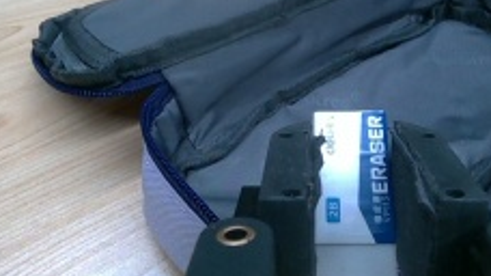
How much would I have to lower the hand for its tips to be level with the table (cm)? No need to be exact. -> I'd estimate 8 centimetres.
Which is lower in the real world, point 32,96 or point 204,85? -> It's point 32,96.
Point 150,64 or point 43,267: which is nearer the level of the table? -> It's point 43,267.
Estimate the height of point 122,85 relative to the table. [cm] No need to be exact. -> It's 4 centimetres up.
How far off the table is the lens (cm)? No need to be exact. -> The camera is at 17 centimetres.
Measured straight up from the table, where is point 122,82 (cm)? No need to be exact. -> Its height is 4 centimetres.
